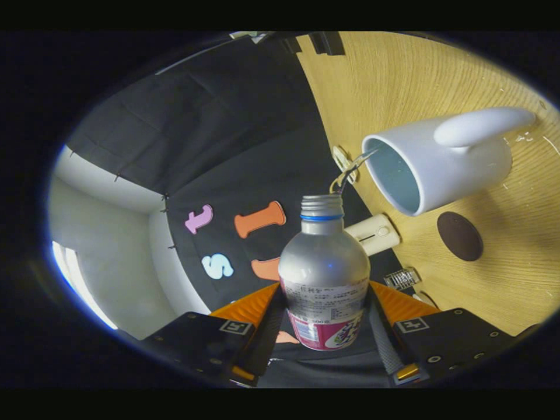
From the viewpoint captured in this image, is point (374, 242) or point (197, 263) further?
point (197, 263)

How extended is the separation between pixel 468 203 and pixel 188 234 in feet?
3.721

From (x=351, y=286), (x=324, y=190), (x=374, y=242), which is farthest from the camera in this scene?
(x=324, y=190)

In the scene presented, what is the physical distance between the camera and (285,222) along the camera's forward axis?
0.804m

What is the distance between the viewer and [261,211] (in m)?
0.838

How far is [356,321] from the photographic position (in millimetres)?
107

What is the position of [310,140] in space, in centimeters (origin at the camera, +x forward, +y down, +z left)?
(77.8, -34.7, -11.9)

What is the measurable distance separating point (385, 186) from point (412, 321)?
0.109m

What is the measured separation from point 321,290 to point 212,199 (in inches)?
35.82

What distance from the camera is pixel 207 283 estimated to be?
3.079ft

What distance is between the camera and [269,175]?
0.823m

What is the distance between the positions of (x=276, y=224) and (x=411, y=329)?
0.773 metres

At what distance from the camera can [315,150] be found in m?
0.768

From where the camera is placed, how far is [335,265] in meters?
0.098

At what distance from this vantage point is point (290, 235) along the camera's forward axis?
2.604 ft

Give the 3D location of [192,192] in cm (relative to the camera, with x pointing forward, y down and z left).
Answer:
(96.2, -11.2, 47.8)

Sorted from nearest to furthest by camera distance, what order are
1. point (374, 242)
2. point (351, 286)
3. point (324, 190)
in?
point (351, 286), point (374, 242), point (324, 190)

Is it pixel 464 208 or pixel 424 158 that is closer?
pixel 424 158

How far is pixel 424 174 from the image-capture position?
7.4cm

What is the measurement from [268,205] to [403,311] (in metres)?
0.769

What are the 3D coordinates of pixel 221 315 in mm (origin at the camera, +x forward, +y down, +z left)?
(91, 68, 37)

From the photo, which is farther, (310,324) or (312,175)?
(312,175)

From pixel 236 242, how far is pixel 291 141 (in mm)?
582
